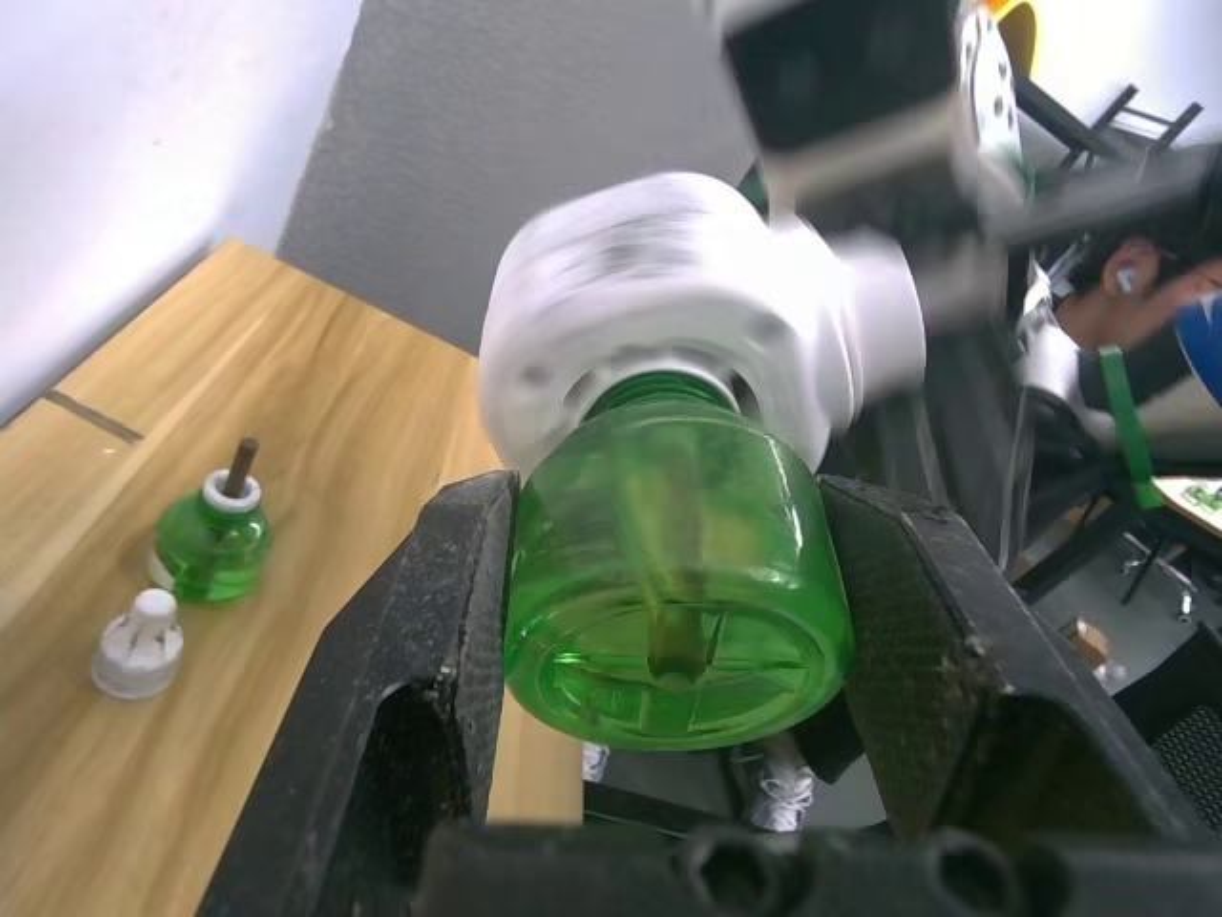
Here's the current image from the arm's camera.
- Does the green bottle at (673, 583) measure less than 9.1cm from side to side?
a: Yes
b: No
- a
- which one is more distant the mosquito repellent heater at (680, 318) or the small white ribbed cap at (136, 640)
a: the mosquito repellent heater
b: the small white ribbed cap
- b
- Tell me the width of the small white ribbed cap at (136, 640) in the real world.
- 2.1cm
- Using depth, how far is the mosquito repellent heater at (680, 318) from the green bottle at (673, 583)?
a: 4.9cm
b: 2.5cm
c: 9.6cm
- a
